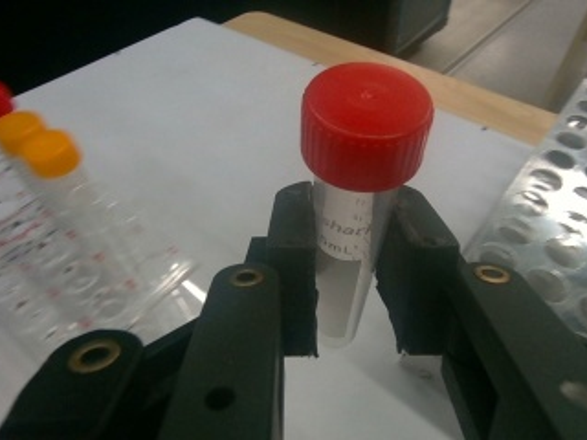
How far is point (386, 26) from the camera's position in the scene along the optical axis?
144.4 centimetres

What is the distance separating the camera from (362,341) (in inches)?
9.33

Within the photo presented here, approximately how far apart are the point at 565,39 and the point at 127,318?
255.0 centimetres

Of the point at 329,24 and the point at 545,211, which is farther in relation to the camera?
the point at 329,24

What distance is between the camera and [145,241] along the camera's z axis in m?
0.20

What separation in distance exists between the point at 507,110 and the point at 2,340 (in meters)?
0.48

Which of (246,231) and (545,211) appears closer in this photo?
(545,211)

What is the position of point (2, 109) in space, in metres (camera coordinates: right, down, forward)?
(-0.128, -0.049, 0.183)

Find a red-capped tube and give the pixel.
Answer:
[360, 175]

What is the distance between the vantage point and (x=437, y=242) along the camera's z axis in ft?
0.24

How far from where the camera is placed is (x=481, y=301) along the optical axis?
65mm

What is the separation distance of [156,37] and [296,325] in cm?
52.1

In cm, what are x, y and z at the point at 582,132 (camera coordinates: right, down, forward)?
(18.6, -5.6, 24.4)

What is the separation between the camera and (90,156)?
0.36 meters

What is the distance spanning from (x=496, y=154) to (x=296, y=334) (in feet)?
1.08

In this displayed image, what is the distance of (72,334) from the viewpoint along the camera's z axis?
0.566 feet

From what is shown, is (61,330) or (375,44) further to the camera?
(375,44)

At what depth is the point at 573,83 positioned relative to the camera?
1.40m
